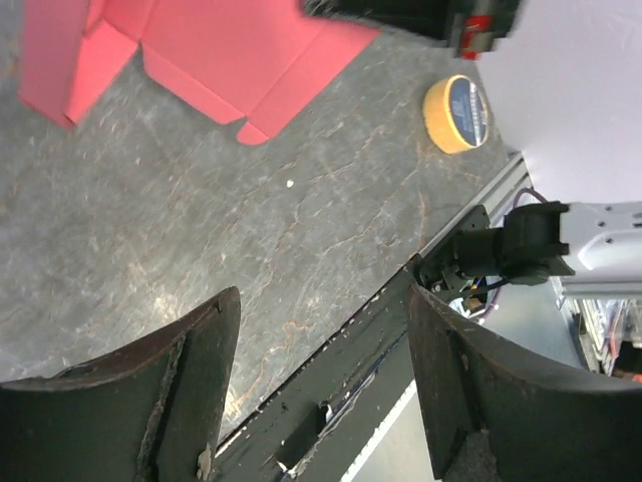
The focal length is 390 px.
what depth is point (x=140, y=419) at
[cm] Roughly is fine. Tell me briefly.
That's 7 cm.
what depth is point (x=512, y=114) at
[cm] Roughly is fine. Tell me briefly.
That's 69 cm.
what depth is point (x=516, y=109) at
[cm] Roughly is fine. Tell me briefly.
That's 69 cm.
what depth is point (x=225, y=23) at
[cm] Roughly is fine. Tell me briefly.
That's 23 cm.
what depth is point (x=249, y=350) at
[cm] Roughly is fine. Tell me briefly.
That's 33 cm.
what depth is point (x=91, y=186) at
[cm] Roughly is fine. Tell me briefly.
That's 27 cm.
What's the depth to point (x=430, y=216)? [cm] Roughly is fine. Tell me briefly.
Around 52 cm.
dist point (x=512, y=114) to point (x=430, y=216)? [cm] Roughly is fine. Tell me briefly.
Around 32 cm, point to point.
